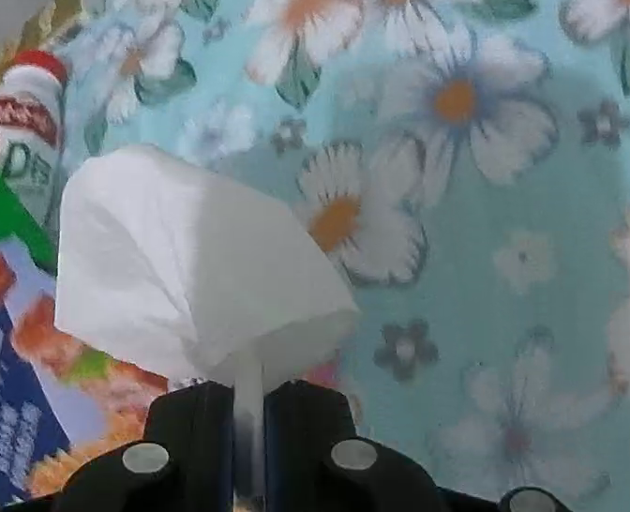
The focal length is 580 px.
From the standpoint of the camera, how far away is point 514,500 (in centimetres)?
7.3

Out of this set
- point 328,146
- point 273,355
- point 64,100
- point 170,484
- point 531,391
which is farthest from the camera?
point 64,100

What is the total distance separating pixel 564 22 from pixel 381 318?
114mm

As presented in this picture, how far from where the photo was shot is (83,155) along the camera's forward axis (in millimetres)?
283

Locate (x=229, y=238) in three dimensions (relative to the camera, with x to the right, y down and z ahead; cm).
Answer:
(-1.7, -0.3, 11.6)

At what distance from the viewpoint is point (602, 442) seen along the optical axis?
0.124 meters

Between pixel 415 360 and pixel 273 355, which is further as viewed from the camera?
pixel 415 360

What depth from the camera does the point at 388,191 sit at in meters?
0.181

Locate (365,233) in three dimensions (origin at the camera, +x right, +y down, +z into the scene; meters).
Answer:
(0.016, -0.007, 0.180)

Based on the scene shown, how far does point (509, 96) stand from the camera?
17.1 cm

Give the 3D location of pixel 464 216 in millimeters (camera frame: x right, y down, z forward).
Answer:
(44, -11, 165)

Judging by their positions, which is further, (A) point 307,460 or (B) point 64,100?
(B) point 64,100

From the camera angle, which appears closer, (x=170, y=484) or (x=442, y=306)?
(x=170, y=484)

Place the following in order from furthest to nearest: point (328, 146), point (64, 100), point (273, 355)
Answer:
point (64, 100)
point (328, 146)
point (273, 355)

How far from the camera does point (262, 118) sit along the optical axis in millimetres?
223

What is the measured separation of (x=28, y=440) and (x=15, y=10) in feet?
3.416

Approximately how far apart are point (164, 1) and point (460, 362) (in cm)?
24.0

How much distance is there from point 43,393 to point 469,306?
13.9 centimetres

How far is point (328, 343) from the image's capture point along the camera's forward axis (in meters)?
0.127

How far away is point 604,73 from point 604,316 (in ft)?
0.246

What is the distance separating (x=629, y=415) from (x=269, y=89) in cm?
17.8

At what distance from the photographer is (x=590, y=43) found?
0.528 ft

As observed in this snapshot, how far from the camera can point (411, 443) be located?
0.487 feet
